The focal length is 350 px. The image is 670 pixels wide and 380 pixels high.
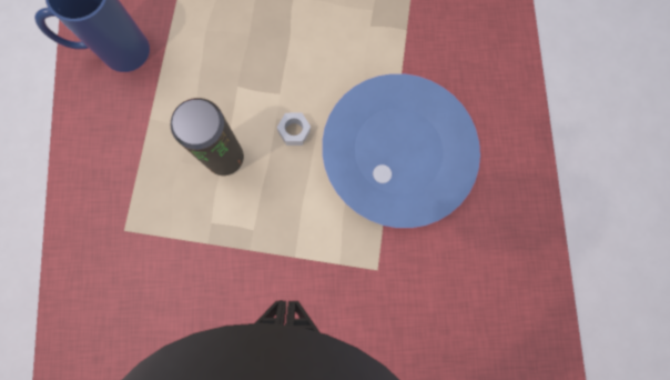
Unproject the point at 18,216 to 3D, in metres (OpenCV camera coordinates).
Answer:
(-0.972, 0.081, 0.980)

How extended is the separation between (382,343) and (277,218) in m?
0.208

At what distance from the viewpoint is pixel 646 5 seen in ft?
4.347

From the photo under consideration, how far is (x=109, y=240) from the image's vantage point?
42.5 centimetres

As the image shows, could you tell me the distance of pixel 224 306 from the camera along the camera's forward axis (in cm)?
42.7

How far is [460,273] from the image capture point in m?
0.467

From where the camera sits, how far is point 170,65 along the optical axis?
473 millimetres

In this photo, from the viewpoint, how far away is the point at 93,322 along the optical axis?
407mm

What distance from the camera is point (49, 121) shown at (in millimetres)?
1037

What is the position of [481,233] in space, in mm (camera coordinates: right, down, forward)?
(195, 59, 479)

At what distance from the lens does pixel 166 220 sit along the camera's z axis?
1.433ft
